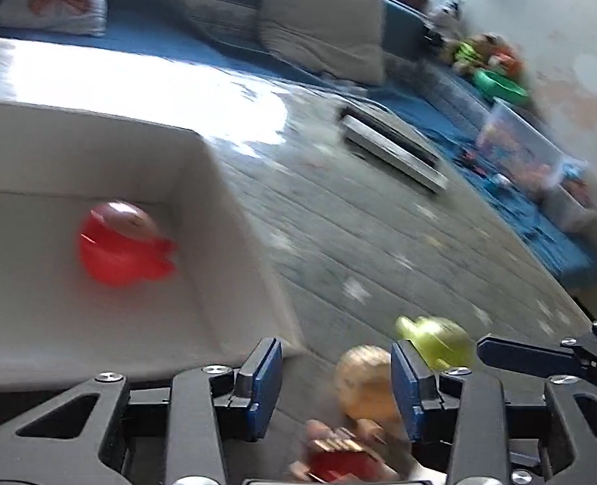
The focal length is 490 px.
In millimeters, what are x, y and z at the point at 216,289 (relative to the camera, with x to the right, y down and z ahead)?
(-52, 30, 305)

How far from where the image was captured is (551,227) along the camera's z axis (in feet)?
5.797

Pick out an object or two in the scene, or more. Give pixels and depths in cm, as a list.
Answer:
- yellow-green toy (430, 336): 32.9 cm
- grey quilted cover (388, 231): 50.5 cm
- white cardboard box (206, 236): 32.1 cm
- remote control (394, 153): 65.4 cm

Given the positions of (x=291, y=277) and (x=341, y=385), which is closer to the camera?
(x=341, y=385)

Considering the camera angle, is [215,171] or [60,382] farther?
[215,171]

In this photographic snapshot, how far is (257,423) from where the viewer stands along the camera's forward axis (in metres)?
0.105

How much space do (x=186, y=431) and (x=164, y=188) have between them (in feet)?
0.991

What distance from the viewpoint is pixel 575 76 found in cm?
192.3

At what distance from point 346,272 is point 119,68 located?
0.357 meters

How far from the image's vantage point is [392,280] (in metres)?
0.440

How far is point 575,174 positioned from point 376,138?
156.4 cm

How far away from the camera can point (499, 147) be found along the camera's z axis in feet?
6.329

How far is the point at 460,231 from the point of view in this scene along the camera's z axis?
1.946 feet

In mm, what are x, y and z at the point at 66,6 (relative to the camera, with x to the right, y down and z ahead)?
(-744, -729, 1269)

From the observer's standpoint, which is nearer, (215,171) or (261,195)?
(215,171)

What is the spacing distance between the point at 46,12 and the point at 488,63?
6.626 ft

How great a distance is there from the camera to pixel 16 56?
1.454 ft

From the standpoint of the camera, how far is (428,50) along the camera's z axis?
239.2 cm
